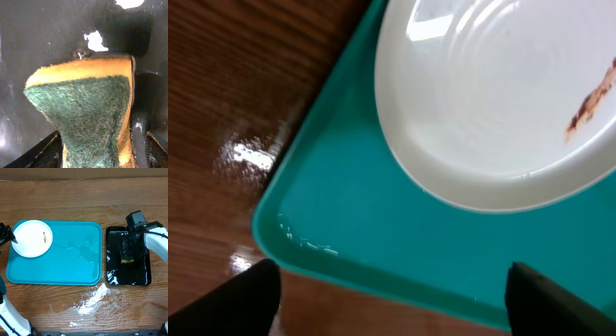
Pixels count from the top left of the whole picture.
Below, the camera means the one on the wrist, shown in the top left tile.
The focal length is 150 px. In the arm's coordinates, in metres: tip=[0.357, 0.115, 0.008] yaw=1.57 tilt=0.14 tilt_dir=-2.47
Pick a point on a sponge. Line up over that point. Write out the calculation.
Sponge: at (91, 116)
Where the gripper would land: (103, 138)
Gap right in the picture ~ -0.005 m
Gap up in the picture ~ 0.023 m
Picture right, in the arm's axes = (cos(yaw), sin(yaw)) = (cos(1.57), sin(1.57)) = (0.001, 1.000)
Picture up, in the arm's axes = (-sin(yaw), cos(yaw)) = (-1.000, 0.001)
Move = gap right * picture right + gap up * picture up = -0.005 * (0.001, 1.000) + 0.023 * (-1.000, 0.001) = (-0.023, -0.005) m
Target = tip + move = (0.357, 0.115) + (-0.023, -0.005) = (0.334, 0.110) m
Distance to move = sqrt((-0.023)**2 + (-0.005)**2) = 0.024 m
Lined up to begin with (within 0.02 m)? 0.024 >= 0.02, so no
